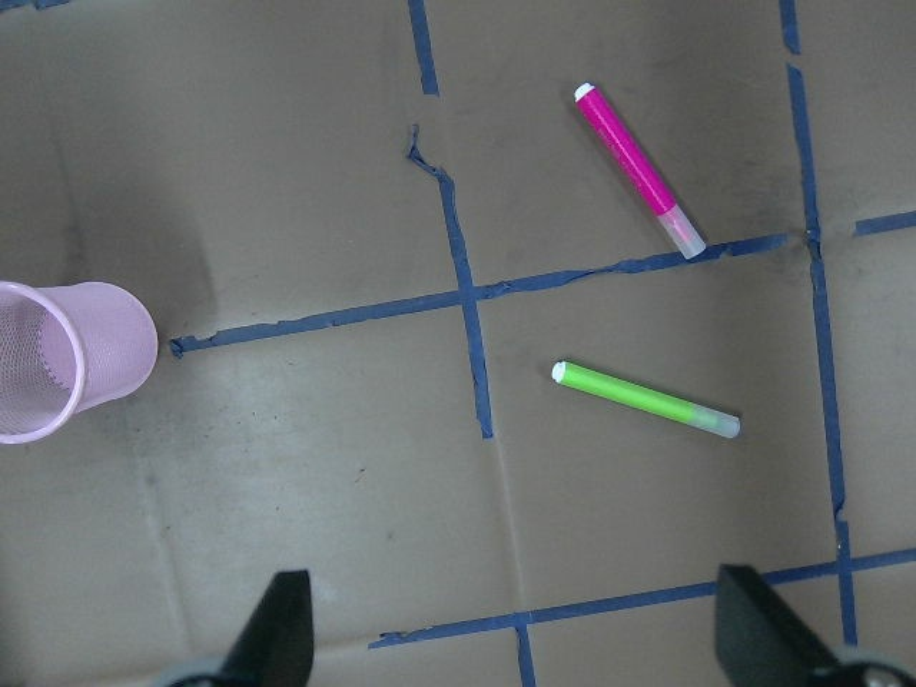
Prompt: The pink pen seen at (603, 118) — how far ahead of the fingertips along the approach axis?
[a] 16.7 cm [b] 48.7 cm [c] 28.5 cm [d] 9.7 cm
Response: [c]

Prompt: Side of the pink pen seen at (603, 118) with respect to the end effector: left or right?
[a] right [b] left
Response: [a]

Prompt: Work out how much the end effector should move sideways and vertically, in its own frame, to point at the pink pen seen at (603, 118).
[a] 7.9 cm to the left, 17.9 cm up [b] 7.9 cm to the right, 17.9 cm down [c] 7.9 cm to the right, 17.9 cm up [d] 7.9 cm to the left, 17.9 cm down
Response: [c]

